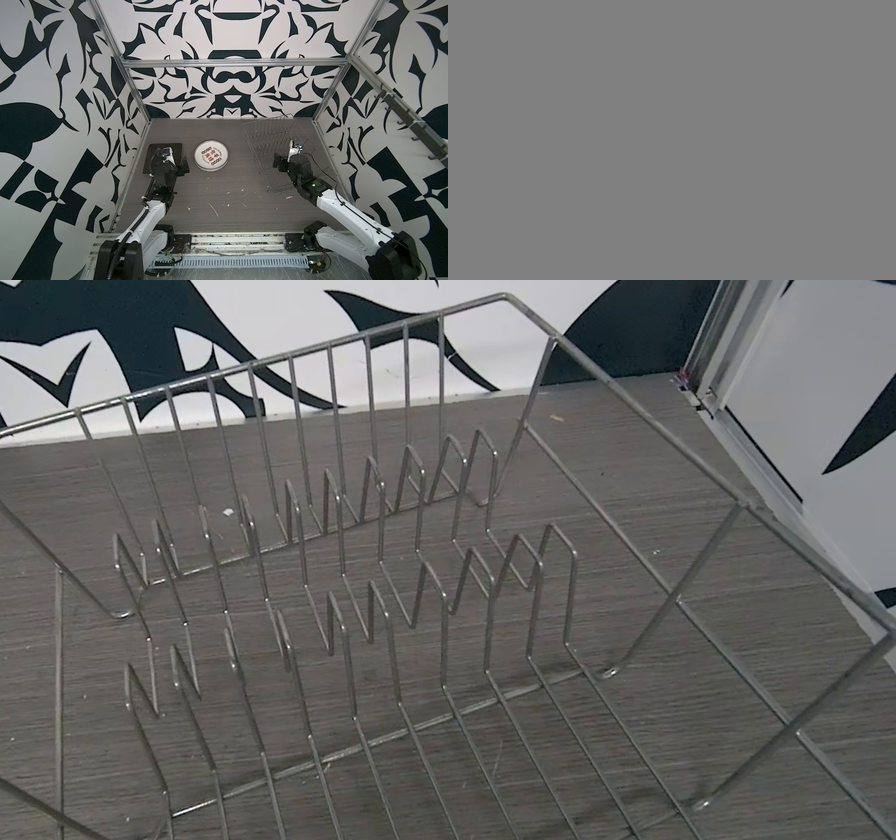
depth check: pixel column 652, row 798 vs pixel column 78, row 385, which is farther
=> pixel column 78, row 385
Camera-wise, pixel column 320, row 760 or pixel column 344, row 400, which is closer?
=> pixel column 320, row 760
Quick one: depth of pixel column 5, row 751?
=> 10.6 inches
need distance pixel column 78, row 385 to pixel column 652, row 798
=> 20.9 inches
